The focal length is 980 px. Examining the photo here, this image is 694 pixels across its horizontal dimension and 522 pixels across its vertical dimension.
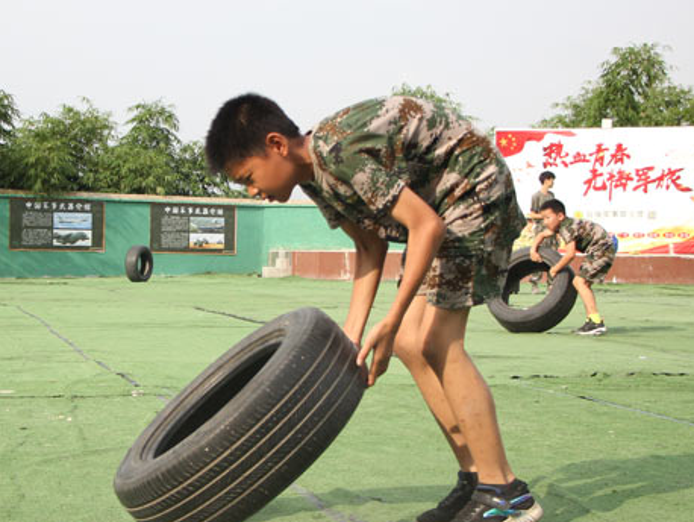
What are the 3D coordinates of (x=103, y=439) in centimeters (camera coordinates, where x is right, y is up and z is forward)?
(-114, -83, 450)

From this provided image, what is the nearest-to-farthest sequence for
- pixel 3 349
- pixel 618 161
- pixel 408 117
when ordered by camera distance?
1. pixel 408 117
2. pixel 3 349
3. pixel 618 161

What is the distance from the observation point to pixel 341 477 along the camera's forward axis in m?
3.92

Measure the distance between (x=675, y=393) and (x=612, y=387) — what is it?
0.39m

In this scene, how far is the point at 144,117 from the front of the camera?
3745 centimetres

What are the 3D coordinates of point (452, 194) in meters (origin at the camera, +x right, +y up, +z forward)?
(0.34, 0.21, 3.16)

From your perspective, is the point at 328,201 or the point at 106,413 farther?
the point at 106,413

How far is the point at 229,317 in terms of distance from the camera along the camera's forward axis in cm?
1262

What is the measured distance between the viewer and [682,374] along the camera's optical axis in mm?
7094

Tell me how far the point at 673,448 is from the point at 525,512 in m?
1.69

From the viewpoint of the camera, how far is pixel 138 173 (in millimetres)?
34315

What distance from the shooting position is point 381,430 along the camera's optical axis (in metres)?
4.90

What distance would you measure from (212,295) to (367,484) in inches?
578

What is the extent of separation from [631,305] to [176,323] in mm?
7454

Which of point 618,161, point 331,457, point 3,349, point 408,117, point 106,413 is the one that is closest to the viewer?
point 408,117

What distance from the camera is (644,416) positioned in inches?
212

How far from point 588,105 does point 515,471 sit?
1516 inches

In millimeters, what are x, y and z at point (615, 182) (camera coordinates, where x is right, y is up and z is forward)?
(6894, 2002, 25617)

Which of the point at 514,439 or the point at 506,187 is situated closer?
the point at 506,187

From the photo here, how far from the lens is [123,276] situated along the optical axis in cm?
2685

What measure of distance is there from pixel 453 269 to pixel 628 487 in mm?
1280

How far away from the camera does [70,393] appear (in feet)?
18.9

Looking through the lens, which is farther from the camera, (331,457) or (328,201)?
(331,457)
